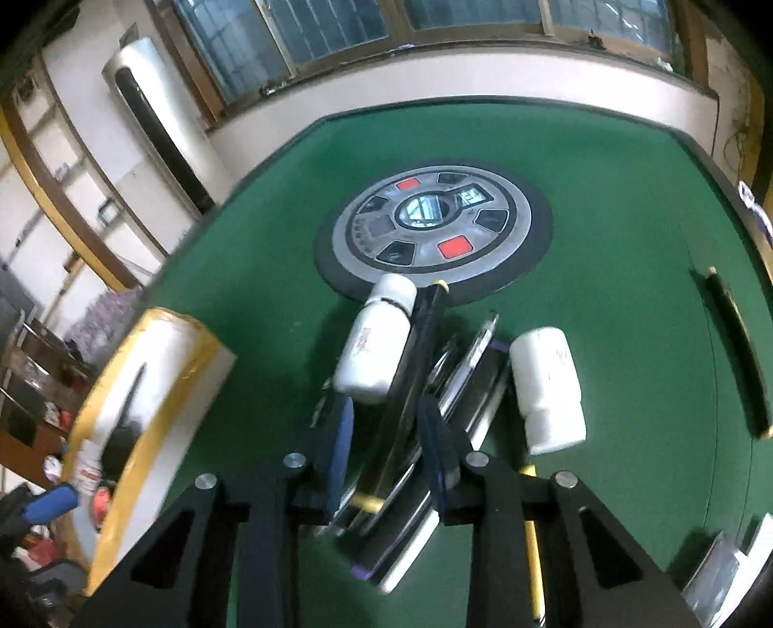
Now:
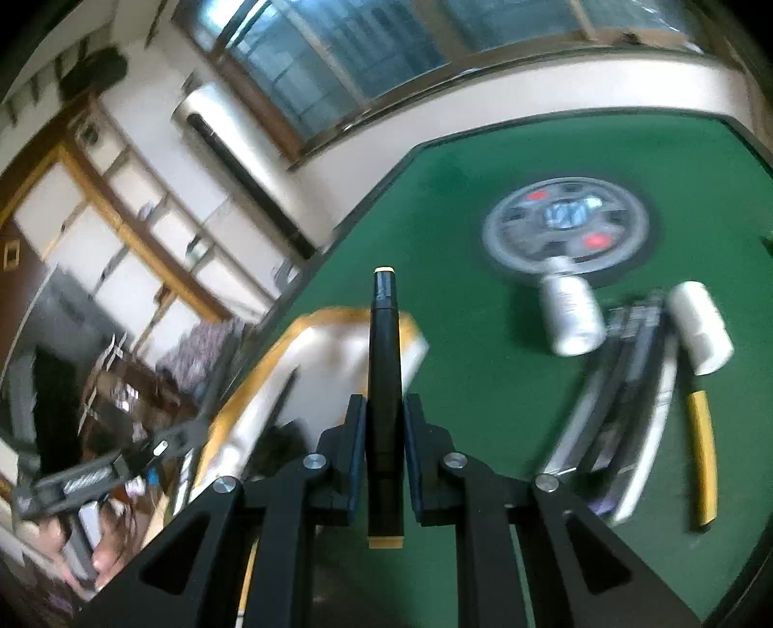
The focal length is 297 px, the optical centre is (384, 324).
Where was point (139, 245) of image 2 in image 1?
[52, 209]
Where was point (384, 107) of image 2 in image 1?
[310, 74]
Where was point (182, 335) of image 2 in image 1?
[88, 305]
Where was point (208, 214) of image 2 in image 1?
[122, 176]
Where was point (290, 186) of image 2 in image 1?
[205, 149]
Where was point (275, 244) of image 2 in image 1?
[184, 207]
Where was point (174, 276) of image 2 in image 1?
[82, 243]
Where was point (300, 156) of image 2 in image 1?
[220, 117]
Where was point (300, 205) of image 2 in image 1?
[212, 168]
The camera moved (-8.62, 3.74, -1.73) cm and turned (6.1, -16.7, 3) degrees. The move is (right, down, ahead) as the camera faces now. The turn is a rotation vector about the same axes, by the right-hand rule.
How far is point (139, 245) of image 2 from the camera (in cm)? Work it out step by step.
Match in image 1: (52, 209)
Lens distortion: too large to triangulate
Depth by eye ~ 130.1 cm
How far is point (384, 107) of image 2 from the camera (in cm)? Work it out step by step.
Match in image 1: (310, 74)
Lens distortion: too large to triangulate
Depth by eye ~ 125.9 cm
